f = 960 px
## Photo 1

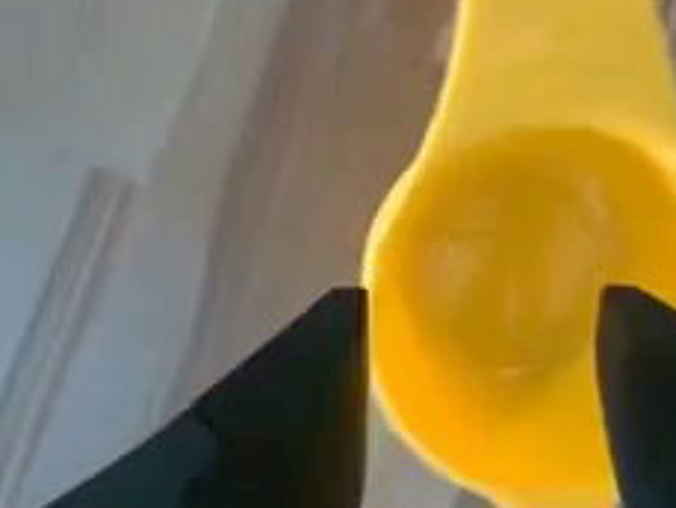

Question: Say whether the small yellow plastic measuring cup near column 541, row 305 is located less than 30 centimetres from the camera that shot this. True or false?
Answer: True

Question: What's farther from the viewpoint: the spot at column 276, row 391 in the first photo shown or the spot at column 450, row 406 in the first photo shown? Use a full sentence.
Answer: Of the pair the spot at column 276, row 391 in the first photo shown and the spot at column 450, row 406 in the first photo shown, the one farther out is the spot at column 450, row 406 in the first photo shown.

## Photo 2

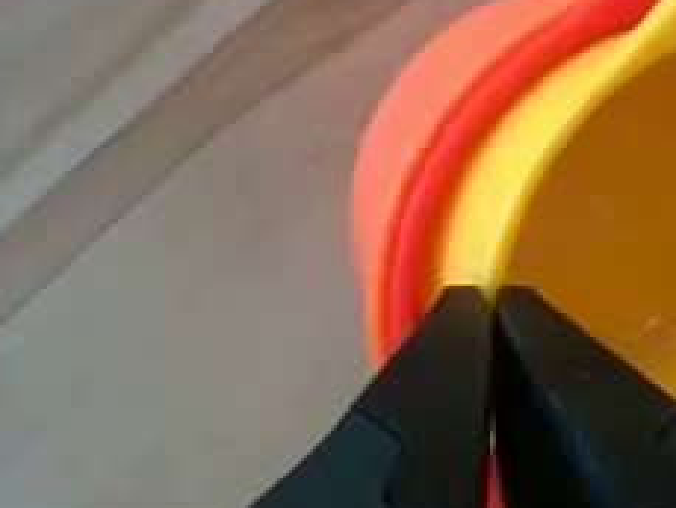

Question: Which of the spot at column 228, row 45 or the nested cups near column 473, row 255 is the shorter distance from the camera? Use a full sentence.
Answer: Looking at the spot at column 228, row 45 and the nested cups near column 473, row 255, the camera sits closer to the nested cups near column 473, row 255.

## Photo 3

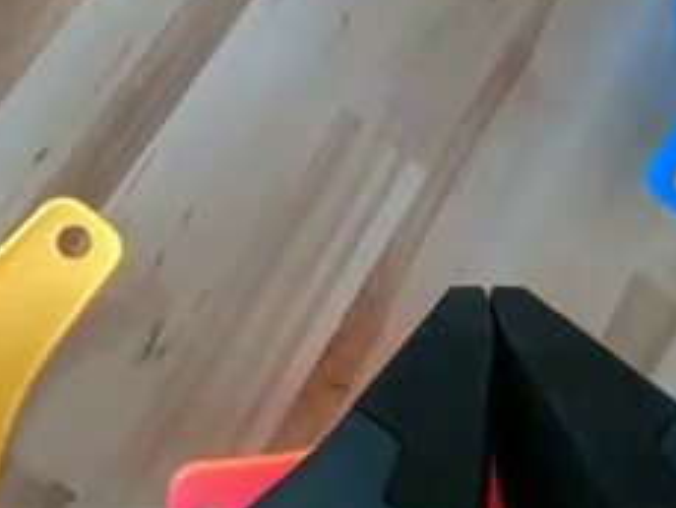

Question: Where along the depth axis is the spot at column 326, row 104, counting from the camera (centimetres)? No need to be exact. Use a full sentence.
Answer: The estimated depth of the spot at column 326, row 104 from the camera is 34 centimetres.

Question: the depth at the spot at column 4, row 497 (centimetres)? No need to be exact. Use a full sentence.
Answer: The depth of the spot at column 4, row 497 is 30 centimetres.

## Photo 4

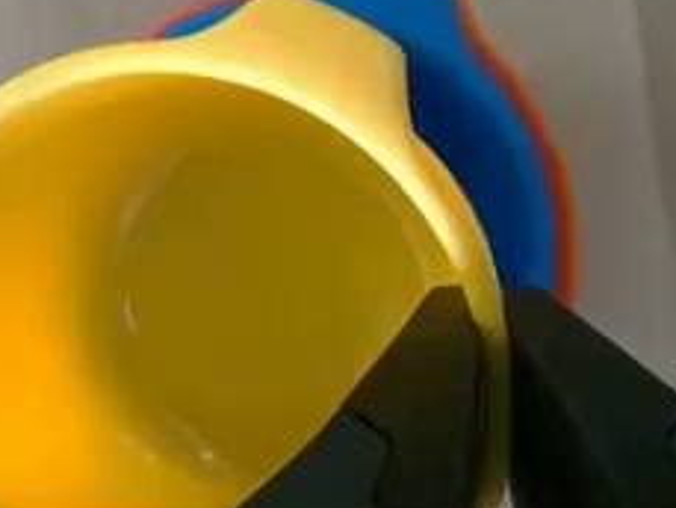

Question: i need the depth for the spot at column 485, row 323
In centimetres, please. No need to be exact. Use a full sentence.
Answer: The depth at the spot at column 485, row 323 is 9 centimetres.

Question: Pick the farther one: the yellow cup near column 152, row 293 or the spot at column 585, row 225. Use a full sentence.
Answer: Of the yellow cup near column 152, row 293 and the spot at column 585, row 225, the more distant from the viewpoint is the spot at column 585, row 225.

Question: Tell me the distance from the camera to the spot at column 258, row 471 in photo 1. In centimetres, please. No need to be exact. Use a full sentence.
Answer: Relative to the camera, the spot at column 258, row 471 in photo 1 sits at a depth of 7 centimetres.

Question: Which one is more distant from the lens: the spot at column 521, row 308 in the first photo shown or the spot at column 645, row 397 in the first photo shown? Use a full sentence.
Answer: Between the spot at column 521, row 308 in the first photo shown and the spot at column 645, row 397 in the first photo shown, the one lying at greater depth is the spot at column 521, row 308 in the first photo shown.

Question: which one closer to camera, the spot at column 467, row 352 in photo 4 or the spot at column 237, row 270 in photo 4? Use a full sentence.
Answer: The nearer to the camera, of the spot at column 467, row 352 in photo 4 and the spot at column 237, row 270 in photo 4, is the spot at column 467, row 352 in photo 4.

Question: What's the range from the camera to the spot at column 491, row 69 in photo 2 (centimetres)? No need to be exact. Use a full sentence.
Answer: The range from the camera to the spot at column 491, row 69 in photo 2 is 12 centimetres.

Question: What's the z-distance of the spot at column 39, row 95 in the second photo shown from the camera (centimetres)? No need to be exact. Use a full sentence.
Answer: The distance between the lens and the spot at column 39, row 95 in the second photo shown is 17 centimetres.

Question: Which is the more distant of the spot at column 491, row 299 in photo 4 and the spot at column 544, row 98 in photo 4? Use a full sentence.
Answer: Between the spot at column 491, row 299 in photo 4 and the spot at column 544, row 98 in photo 4, the object deeper in the scene is the spot at column 544, row 98 in photo 4.

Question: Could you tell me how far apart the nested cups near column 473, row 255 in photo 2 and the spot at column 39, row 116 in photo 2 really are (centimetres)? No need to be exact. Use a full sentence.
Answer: The vector from the nested cups near column 473, row 255 in photo 2 to the spot at column 39, row 116 in photo 2 has a length of 9 centimetres.

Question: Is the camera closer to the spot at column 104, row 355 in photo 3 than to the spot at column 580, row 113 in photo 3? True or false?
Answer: True

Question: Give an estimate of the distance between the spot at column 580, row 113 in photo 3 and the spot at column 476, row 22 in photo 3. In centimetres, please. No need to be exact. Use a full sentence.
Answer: Measured point to point, the spot at column 580, row 113 in photo 3 and the spot at column 476, row 22 in photo 3 are 6 centimetres apart.

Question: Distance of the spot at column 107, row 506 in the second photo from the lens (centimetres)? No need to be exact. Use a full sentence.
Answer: Along the camera's viewing axis, the spot at column 107, row 506 in the second photo is 19 centimetres out.

